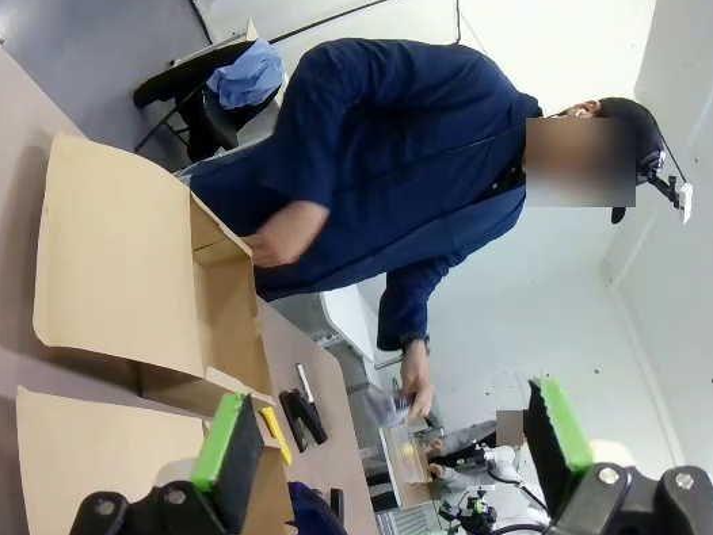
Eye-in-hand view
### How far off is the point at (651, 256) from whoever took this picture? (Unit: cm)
Roughly 293.6 cm.

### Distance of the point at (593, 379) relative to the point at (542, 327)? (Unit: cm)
It comes to 58.7 cm.

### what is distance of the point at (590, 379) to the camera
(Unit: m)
Roughly 3.303 m from the viewpoint.

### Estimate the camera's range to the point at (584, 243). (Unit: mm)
Around 3598 mm.

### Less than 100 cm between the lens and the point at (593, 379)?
no

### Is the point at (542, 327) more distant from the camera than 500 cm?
no

